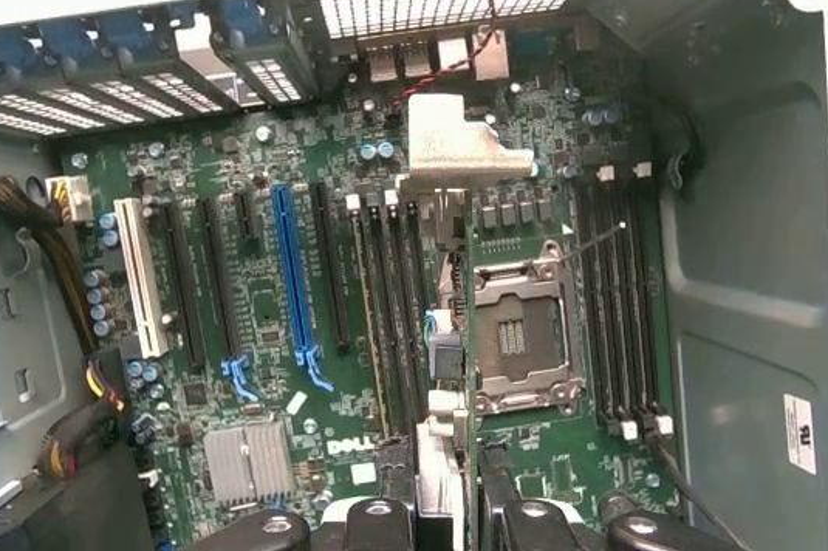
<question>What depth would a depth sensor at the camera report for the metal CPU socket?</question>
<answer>345 millimeters.</answer>
